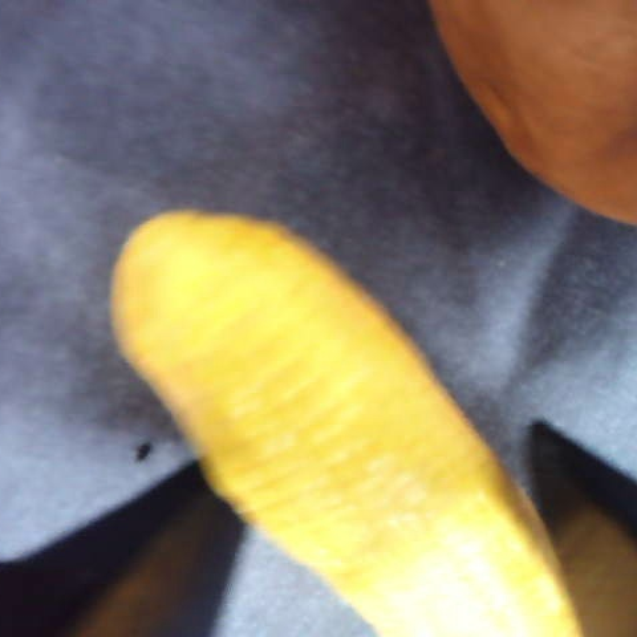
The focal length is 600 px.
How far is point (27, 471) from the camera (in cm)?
12.0
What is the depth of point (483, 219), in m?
0.14
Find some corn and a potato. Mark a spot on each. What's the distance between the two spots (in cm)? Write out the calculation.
Corn: at (332, 453), depth ~ 10.4 cm
Potato: at (635, 108), depth ~ 8.1 cm
Offset in the image plane ~ 6.7 cm
Depth offset = 10.4 - 8.1 = 2.3 cm
Total distance = sqrt(offset in the image plane**2 + depth offset**2) = sqrt(6.7**2 + 2.3**2) = 7.1 cm
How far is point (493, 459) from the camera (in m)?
0.12
